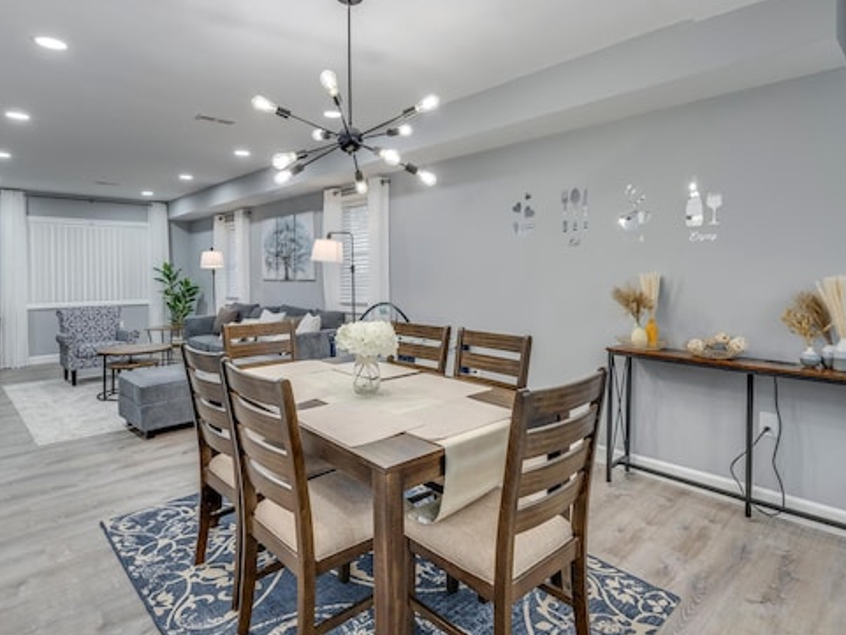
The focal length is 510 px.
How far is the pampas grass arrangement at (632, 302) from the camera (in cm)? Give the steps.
Endpoints: (615, 286), (646, 321)
True span ~ 29.3 cm
Span in pixels = sqrt((646 - 615)**2 + (321 - 286)**2) = 47 px
Distance = focal length * true span / span in pixels = 510 * 29.3 / 47 = 317.9 cm
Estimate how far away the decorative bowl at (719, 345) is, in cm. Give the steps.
Endpoints: (685, 346), (746, 346)
True span ~ 34.2 cm
Span in pixels = 746 - 685 = 61 px
Distance = focal length * true span / span in pixels = 510 * 34.2 / 61 = 285.9 cm
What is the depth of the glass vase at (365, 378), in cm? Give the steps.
Endpoints: (367, 356), (367, 395)
True span ~ 18.1 cm
Span in pixels = 395 - 356 = 39 px
Distance = focal length * true span / span in pixels = 510 * 18.1 / 39 = 236.7 cm
